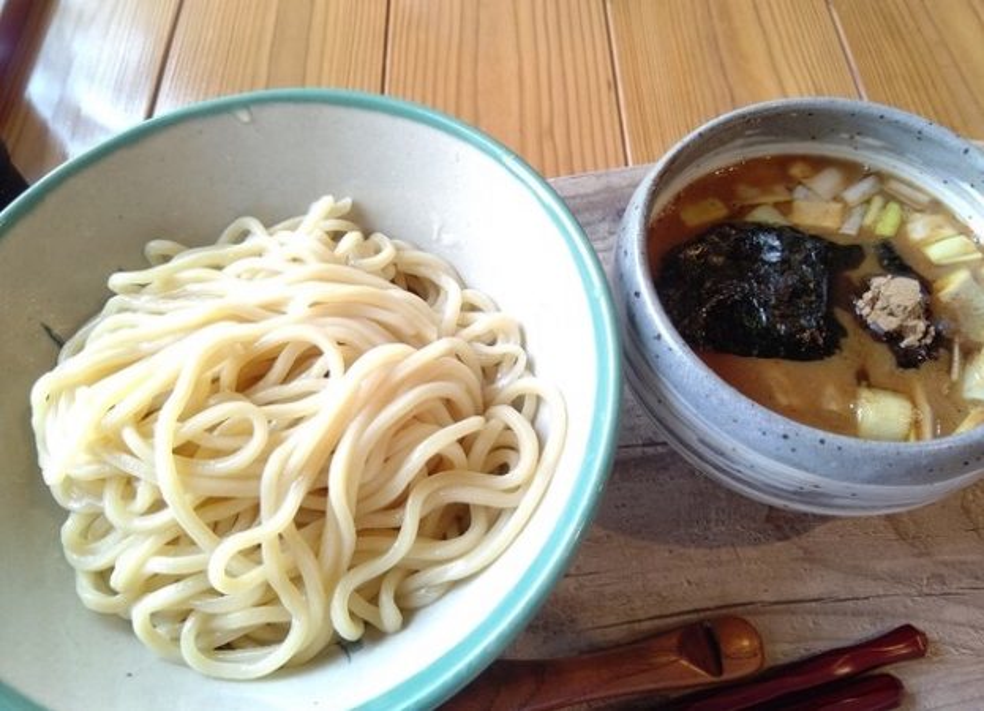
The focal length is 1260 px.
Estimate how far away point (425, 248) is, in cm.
44.4
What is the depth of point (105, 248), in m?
0.424
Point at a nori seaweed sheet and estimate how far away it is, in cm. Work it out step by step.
Location: (755, 291)
Edge pixels: (656, 283), (830, 299)
Size in pixels = √((830 − 656)² + (299 − 283)²) = 175 px
Actual size ≈ 5.5 cm
Depth = focal length × actual size / size in pixels = 1260 × 5.5 / 175 = 39.6 cm
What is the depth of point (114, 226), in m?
0.423
